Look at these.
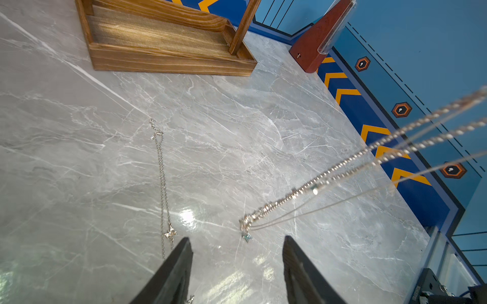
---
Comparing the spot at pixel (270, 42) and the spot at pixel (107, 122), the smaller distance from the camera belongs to the spot at pixel (107, 122).
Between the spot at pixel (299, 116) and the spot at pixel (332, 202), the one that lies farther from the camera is the spot at pixel (299, 116).
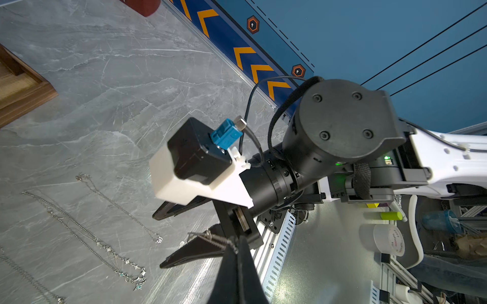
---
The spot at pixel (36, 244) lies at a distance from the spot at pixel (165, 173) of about 34.5 cm.
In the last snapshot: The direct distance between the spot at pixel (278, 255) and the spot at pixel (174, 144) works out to 44.1 cm.
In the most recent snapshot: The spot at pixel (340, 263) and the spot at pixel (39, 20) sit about 96.0 cm from each other.
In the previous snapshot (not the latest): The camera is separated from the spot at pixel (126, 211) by 17.7 cm.
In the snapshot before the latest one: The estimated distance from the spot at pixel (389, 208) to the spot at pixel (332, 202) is 21.9 cm.
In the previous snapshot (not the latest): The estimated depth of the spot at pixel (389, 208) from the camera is 42.5 cm.
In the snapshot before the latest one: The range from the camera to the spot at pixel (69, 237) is 14.9 cm.
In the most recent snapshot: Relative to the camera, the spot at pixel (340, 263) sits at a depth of 51.4 cm.
